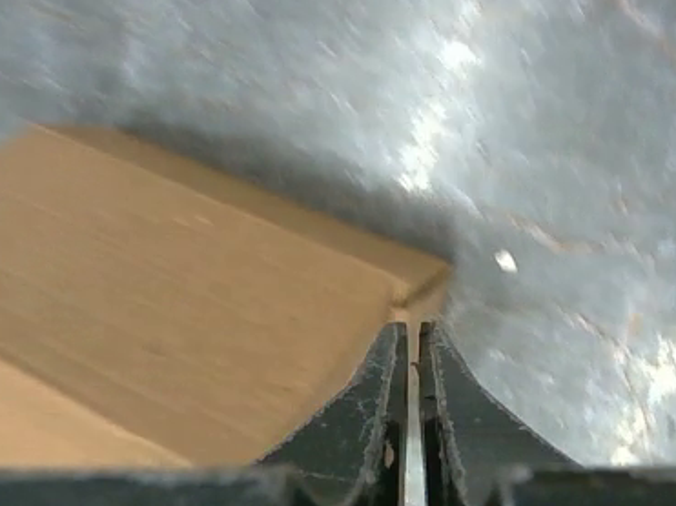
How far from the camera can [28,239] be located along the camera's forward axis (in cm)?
25.4

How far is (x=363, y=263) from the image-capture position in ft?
0.816

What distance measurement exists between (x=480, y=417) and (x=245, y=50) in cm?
24.8

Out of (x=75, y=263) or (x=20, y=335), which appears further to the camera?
(x=75, y=263)

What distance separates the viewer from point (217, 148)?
1.075ft

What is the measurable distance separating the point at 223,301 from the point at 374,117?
0.103 metres

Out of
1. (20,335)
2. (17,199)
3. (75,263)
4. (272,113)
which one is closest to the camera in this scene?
(20,335)

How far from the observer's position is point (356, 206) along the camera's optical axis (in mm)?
302

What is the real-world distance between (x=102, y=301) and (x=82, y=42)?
16.9 cm

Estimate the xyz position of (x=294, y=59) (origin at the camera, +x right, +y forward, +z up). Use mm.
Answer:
(-17, 299, 80)

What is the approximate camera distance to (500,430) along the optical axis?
0.291ft

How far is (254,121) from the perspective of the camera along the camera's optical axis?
1.034ft

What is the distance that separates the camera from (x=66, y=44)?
35.4 cm

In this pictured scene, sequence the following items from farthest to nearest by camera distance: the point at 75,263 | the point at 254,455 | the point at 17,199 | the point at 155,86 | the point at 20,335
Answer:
1. the point at 155,86
2. the point at 17,199
3. the point at 75,263
4. the point at 20,335
5. the point at 254,455

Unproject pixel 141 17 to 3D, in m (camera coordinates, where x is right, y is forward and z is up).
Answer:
(-0.087, 0.330, 0.106)

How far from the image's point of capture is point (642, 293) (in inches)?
10.02

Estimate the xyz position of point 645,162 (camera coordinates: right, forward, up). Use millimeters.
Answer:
(110, 243, 32)

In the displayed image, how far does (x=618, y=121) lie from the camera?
0.801 ft

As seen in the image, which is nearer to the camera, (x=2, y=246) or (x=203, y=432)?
(x=203, y=432)

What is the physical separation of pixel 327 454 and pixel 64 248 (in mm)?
191

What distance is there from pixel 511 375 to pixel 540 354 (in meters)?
0.016

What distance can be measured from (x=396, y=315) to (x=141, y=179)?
0.114m

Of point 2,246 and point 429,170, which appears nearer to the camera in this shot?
point 2,246
